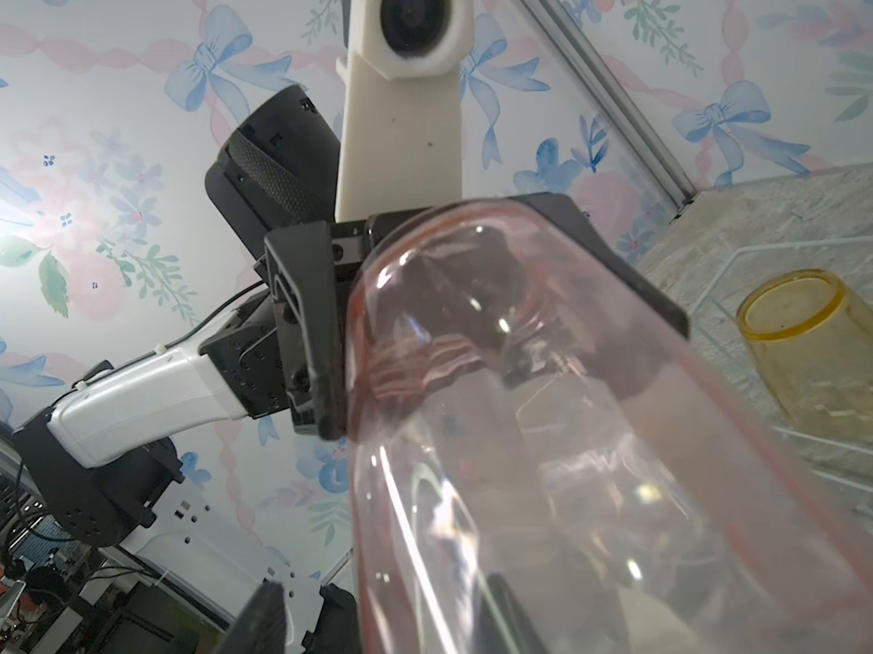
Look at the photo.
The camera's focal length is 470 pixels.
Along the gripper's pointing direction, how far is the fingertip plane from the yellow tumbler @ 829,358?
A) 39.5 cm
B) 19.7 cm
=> B
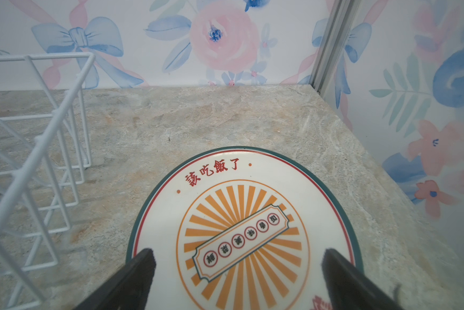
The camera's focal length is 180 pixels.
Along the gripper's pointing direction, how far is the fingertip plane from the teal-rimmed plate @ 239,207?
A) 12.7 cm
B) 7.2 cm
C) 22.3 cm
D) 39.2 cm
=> B
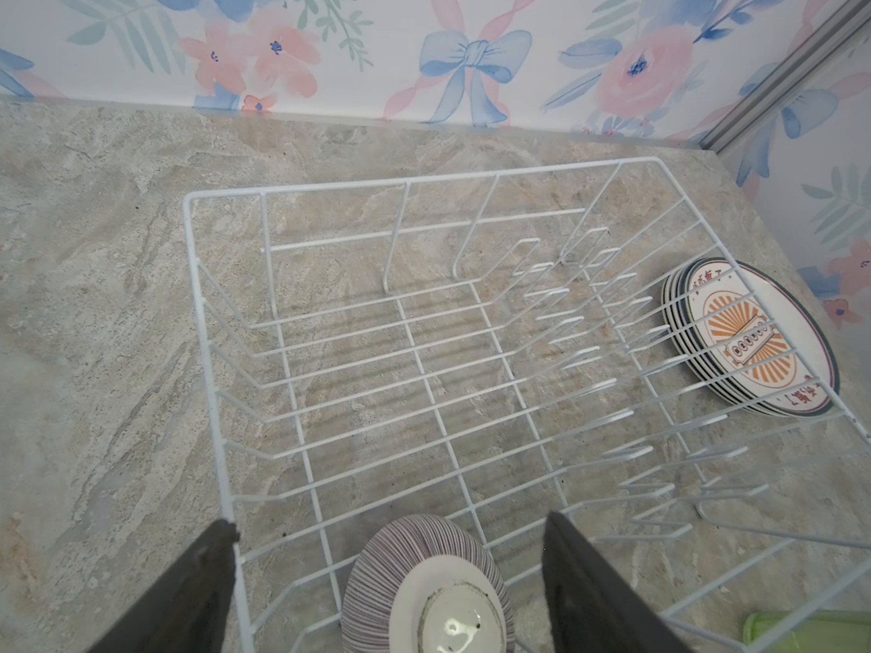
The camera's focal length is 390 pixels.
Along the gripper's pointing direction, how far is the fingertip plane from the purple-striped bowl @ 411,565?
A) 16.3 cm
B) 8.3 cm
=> B
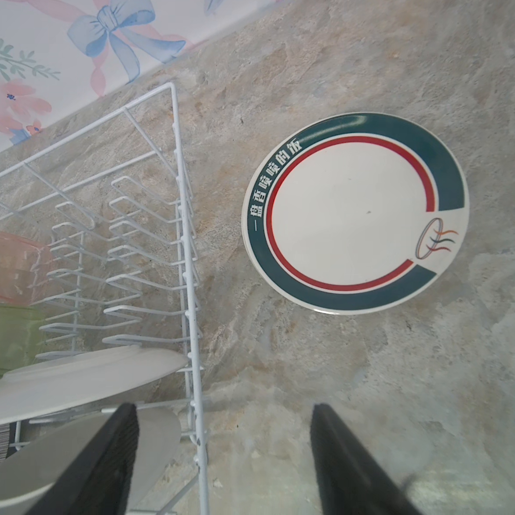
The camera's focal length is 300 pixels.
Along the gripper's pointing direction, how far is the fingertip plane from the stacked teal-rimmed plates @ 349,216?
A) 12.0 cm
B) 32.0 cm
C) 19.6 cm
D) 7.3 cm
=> C
